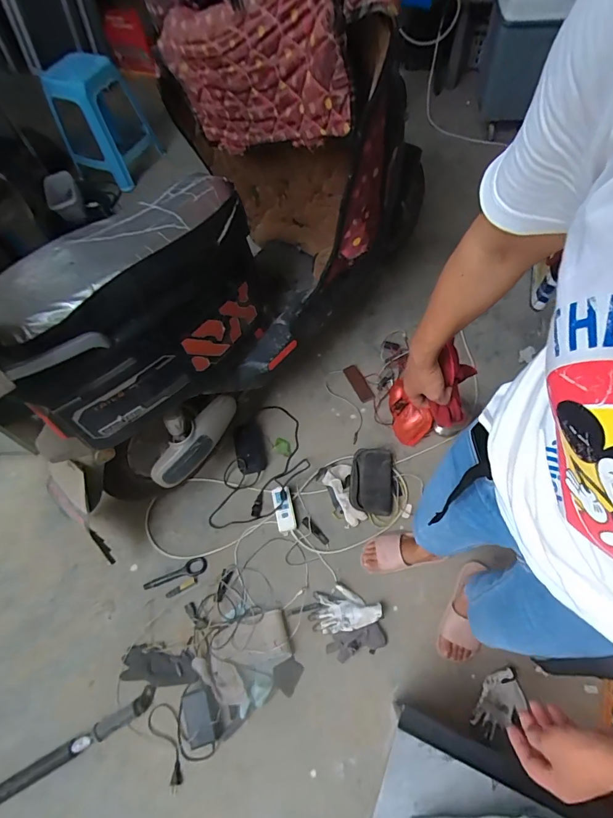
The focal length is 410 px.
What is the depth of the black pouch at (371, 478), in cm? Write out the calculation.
Opposite edges: (374, 448), (370, 515)
Physical span ≈ 21.4 cm
Apparent span = √((374 - 370)² + (515 - 448)²) = 67 px
Depth = focal length × physical span / apparent span = 410 × 21.4 / 67 = 131.0 cm
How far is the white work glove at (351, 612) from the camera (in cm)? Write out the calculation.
Opposite edges: (308, 615), (383, 615)
Physical span ≈ 20.9 cm
Apparent span = 383 - 308 = 75 px
Depth = focal length × physical span / apparent span = 410 × 20.9 / 75 = 114.3 cm
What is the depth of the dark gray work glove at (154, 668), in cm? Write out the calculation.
Opposite edges: (122, 661), (197, 674)
Physical span ≈ 21.0 cm
Apparent span = √((197 - 122)² + (674 - 661)²) = 76 px
Depth = focal length × physical span / apparent span = 410 × 21.0 / 76 = 113.3 cm
